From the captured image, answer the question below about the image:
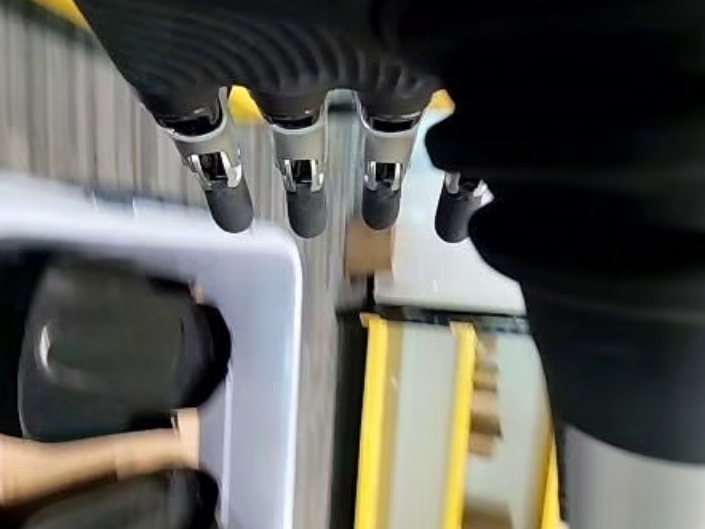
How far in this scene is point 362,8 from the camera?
0.07m

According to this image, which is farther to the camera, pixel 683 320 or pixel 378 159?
pixel 378 159

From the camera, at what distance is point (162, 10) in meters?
0.08

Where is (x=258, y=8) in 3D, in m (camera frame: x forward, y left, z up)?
(0.075, 0.013, 0.035)

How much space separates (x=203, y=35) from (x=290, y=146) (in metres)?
0.08

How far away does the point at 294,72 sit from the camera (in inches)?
3.55

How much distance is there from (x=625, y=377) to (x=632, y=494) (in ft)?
0.06

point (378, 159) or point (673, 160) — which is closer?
point (673, 160)

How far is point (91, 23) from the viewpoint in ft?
0.29

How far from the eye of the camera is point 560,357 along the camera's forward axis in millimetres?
64

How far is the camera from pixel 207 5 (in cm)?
7.6

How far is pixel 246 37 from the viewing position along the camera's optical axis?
0.08 m

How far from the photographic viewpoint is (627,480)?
61 mm

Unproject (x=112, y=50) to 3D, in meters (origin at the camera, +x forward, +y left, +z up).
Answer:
(0.094, 0.043, 0.037)

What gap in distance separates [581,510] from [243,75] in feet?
0.29

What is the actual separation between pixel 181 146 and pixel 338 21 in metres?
0.09

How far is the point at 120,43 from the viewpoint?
0.299ft

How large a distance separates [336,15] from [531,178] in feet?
0.11

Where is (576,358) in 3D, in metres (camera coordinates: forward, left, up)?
(0.062, -0.028, -0.012)
